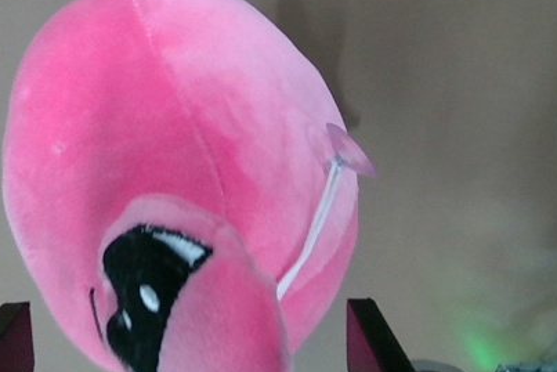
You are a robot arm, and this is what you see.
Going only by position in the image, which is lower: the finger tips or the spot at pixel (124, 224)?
In the image, the finger tips appear lower than the spot at pixel (124, 224).
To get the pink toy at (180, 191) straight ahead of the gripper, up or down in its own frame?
It's up.
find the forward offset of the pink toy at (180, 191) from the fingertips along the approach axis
I'd say 5.4 centimeters.
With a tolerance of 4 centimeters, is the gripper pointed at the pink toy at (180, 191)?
yes
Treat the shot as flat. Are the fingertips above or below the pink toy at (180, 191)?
The fingertips appear below the pink toy at (180, 191) in the shot.
